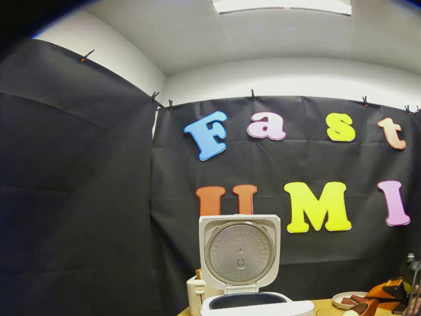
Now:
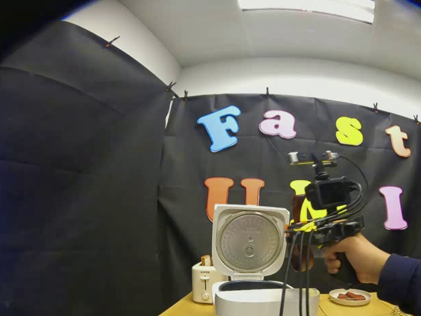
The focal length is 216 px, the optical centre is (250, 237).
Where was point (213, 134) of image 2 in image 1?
[201, 142]
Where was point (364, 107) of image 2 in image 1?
[353, 102]
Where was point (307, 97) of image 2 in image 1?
[293, 96]
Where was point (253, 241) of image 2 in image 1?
[244, 252]
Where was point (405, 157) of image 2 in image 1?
[401, 149]
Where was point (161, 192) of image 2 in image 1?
[153, 206]
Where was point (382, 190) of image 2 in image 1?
[381, 185]
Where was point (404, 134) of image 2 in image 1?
[397, 126]
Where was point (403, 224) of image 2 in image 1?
[405, 219]
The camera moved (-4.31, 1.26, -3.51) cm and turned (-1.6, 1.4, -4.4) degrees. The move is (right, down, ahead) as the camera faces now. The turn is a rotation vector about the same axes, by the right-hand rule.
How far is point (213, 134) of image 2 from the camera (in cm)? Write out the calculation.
In image 1: (201, 142)
Lens distortion: too large to triangulate
Depth ≈ 112.4 cm
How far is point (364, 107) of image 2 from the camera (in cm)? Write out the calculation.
In image 1: (353, 102)
Lens distortion: too large to triangulate
Depth ≈ 109.0 cm
